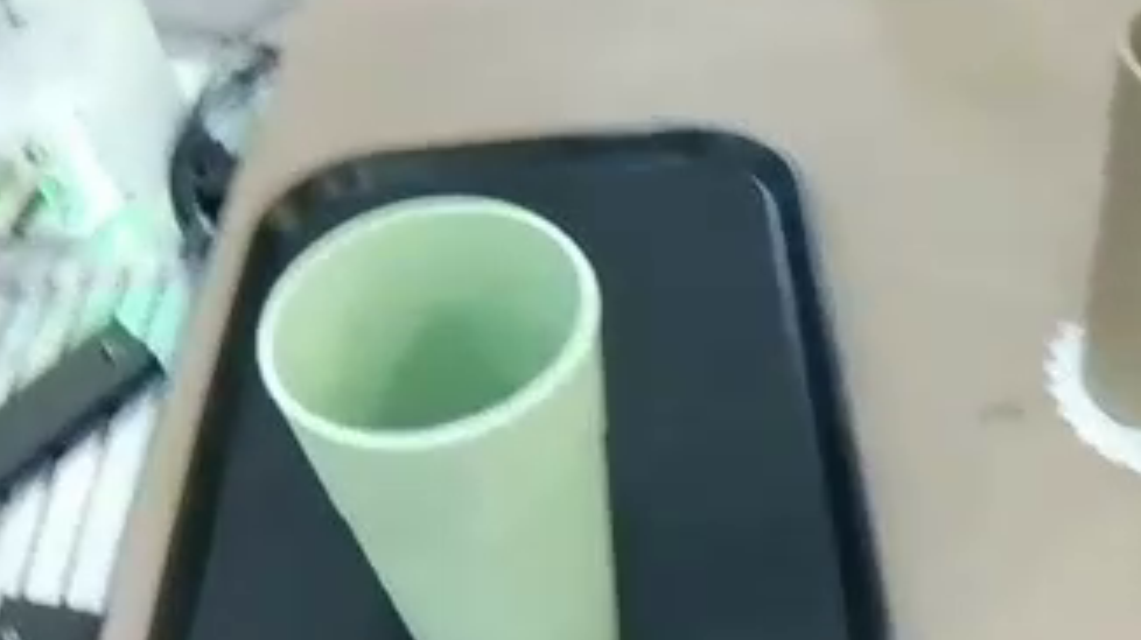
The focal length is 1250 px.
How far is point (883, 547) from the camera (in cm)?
45.3
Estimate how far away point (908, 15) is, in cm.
69.6
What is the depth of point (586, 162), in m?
0.607
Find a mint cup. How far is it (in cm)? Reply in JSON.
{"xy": [432, 358], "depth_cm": 36.4}
